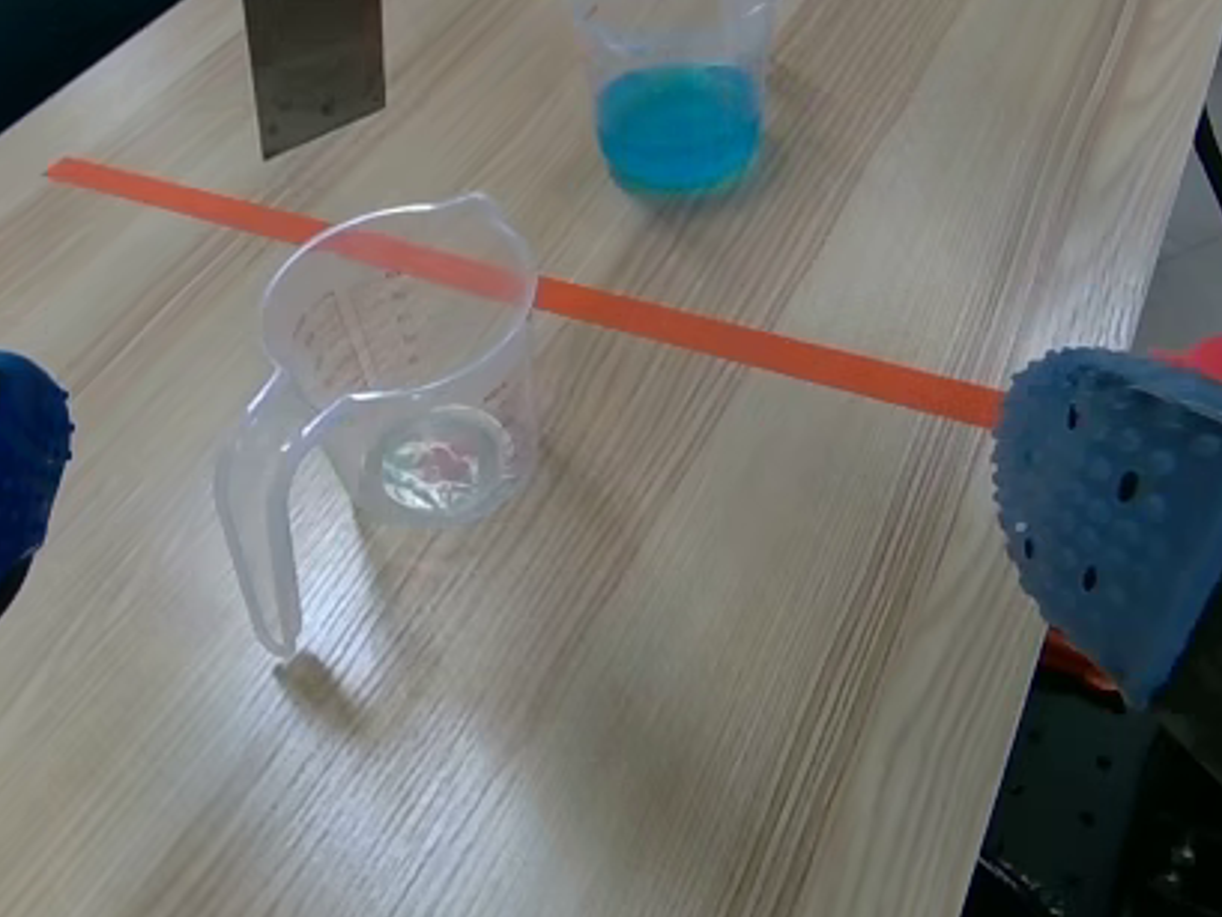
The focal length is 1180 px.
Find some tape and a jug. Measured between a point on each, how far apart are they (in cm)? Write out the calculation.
Tape: pixel (951, 398), depth ≈ 41.9 cm
Jug: pixel (401, 309), depth ≈ 43.7 cm
Offset across the image ≈ 20.0 cm
Depth offset = 43.7 - 41.9 = 1.8 cm
Straight-line distance = sqrt(offset across the image^2 + depth offset^2) = sqrt(20.0^2 + 1.8^2) = 20.1 cm
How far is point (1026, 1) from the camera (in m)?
0.605
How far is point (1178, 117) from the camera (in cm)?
51.3
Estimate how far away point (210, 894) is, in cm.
33.6
